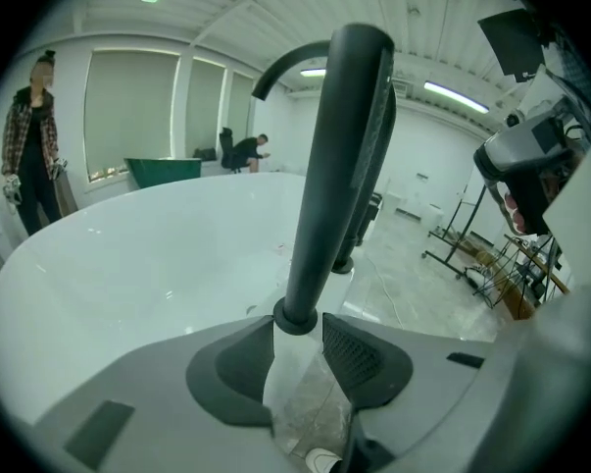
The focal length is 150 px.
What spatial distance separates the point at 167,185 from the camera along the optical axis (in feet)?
1.526

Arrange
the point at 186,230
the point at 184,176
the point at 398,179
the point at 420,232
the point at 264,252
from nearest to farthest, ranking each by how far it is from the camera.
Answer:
the point at 186,230
the point at 264,252
the point at 184,176
the point at 420,232
the point at 398,179

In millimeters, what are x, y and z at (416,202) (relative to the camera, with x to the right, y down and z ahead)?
(3046, -877, 3115)

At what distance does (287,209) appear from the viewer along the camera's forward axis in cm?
114.1

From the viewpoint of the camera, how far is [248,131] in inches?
126.22

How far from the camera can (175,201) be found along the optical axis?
507mm

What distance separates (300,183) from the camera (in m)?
1.050

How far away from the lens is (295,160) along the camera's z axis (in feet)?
14.121

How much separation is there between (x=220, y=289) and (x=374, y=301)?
98.8cm

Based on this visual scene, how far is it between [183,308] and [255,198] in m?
0.689

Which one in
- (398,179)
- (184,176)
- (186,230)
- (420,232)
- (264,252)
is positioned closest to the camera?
(186,230)

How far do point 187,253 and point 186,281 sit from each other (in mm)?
135

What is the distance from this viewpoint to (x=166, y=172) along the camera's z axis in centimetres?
166.2

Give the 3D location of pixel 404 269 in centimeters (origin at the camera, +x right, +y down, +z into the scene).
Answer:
(110.9, 32.9, 129.4)

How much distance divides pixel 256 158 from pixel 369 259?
2.692 metres

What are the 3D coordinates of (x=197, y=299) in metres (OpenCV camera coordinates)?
(-0.440, 0.282, 0.562)

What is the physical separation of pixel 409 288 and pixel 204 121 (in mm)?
4166

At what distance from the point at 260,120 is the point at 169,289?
4.131m

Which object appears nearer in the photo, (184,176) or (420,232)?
(184,176)

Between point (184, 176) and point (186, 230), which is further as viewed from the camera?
point (184, 176)

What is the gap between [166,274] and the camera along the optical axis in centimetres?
51.9

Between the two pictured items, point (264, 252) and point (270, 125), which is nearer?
point (264, 252)

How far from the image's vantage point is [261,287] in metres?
0.699
